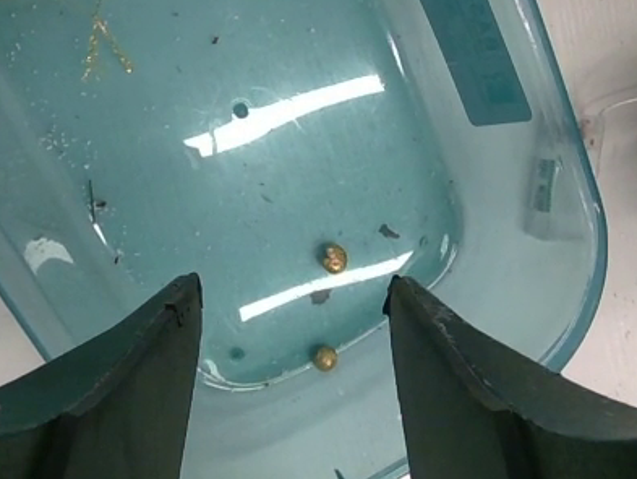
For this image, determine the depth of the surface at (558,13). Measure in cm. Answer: 37.7cm
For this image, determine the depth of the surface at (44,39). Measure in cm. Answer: 29.6cm
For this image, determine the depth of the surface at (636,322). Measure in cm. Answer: 44.4cm
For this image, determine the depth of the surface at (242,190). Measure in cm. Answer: 34.0cm
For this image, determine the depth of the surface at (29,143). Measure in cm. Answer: 30.4cm
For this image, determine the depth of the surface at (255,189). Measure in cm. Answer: 34.2cm
